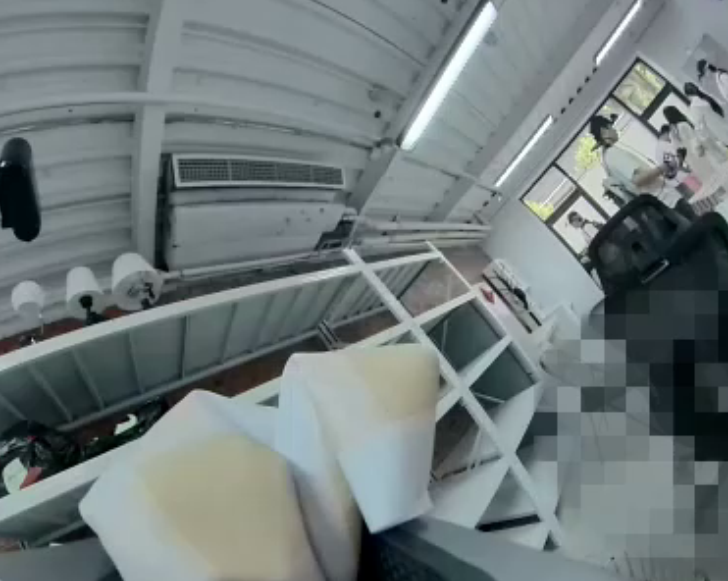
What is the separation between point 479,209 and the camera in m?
5.206

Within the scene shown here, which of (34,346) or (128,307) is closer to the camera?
(34,346)

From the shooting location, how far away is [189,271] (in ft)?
5.263

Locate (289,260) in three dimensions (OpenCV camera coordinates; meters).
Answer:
(-0.543, -0.236, 2.182)

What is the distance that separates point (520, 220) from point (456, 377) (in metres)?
4.497

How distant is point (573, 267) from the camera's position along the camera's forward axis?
14.816ft

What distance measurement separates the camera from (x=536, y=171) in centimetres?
491.9

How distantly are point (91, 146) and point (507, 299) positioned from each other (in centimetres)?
453.7

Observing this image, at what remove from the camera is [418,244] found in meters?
3.600

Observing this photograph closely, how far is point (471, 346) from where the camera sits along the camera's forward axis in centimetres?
236.3

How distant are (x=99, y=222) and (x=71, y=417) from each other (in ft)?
3.636

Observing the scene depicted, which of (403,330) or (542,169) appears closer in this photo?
(403,330)

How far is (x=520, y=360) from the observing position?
2.105 metres

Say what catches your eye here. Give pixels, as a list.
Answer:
- folded cloth (242,530)

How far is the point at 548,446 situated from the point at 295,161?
2554 millimetres

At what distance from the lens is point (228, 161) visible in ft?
4.873

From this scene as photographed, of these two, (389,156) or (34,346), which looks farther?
(389,156)

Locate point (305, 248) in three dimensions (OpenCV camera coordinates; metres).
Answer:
(-0.453, -0.340, 2.342)
